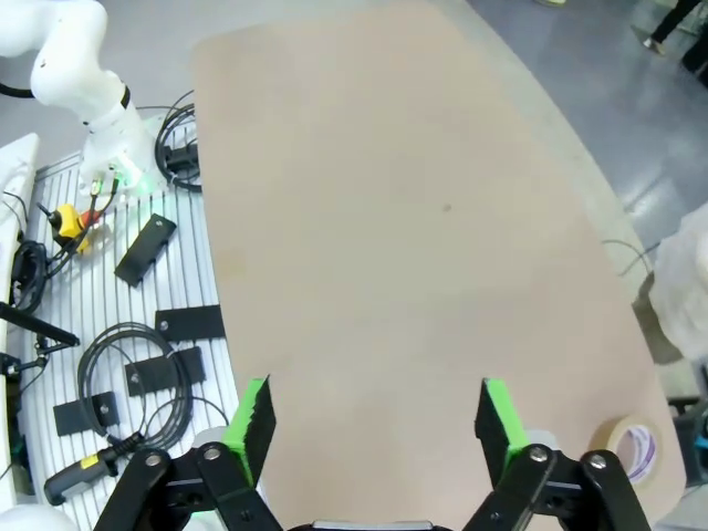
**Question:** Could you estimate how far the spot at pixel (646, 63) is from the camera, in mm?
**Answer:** roughly 2168 mm

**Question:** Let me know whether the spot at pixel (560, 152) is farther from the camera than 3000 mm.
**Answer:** no

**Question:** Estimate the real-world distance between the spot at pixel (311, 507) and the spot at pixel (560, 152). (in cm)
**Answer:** roughly 191.2 cm

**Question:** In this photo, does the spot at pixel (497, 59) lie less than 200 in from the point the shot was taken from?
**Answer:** yes

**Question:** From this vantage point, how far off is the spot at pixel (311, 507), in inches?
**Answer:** roughly 17.1 in

